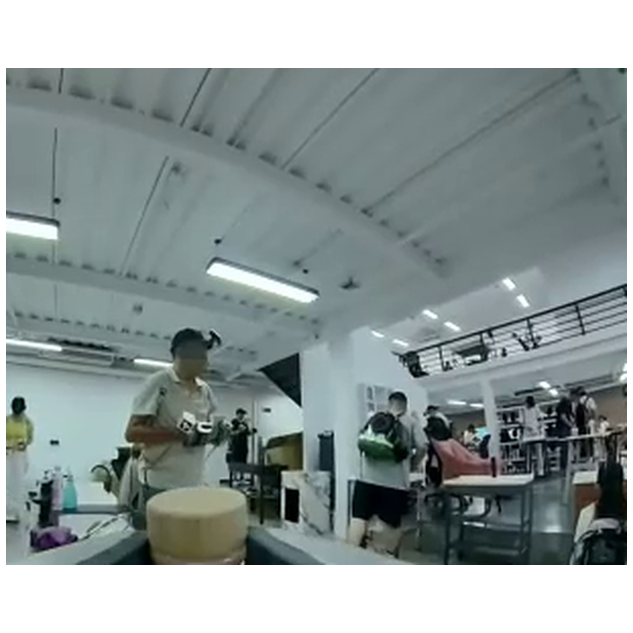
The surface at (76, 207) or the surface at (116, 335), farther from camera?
the surface at (116, 335)
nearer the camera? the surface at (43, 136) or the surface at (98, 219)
the surface at (43, 136)
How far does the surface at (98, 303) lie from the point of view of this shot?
3.14 metres
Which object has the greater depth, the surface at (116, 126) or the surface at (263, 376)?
the surface at (263, 376)
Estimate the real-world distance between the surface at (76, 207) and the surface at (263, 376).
4.13 metres
